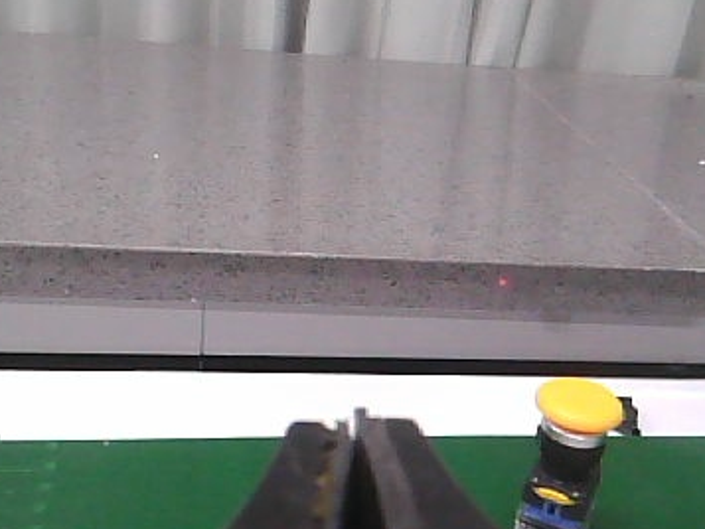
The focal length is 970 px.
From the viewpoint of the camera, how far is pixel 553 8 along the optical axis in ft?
4.044

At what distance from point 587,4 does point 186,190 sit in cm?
73.6

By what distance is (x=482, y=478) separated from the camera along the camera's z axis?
0.489 meters

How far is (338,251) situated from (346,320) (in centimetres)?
5.6

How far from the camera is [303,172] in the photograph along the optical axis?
814 millimetres

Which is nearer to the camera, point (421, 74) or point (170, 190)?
point (170, 190)

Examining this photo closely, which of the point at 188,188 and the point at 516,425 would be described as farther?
the point at 188,188

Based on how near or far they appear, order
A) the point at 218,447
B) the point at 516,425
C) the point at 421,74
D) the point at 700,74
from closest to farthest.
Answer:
the point at 218,447
the point at 516,425
the point at 421,74
the point at 700,74

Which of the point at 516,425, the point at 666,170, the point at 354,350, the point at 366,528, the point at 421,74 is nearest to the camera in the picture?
the point at 366,528

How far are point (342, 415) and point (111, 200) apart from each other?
0.235 m

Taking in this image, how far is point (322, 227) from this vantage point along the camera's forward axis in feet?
2.310

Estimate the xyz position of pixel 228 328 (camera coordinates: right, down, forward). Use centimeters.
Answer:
(-8.8, 4.5, 68.4)

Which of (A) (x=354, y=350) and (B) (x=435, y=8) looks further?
(B) (x=435, y=8)

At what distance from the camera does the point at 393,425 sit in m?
0.117

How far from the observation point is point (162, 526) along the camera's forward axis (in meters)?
0.438

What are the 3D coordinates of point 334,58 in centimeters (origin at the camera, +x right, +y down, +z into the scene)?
(-2.3, -26.2, 122.7)

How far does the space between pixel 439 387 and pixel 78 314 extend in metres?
0.258

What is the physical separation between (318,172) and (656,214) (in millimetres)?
281

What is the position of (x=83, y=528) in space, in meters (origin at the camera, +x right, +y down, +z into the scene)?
(-0.119, 0.117, 0.432)

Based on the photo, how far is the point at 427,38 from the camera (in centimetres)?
123.1

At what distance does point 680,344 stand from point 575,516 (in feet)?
1.131

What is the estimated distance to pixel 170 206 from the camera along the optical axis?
0.716 meters

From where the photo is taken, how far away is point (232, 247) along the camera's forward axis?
25.83 inches
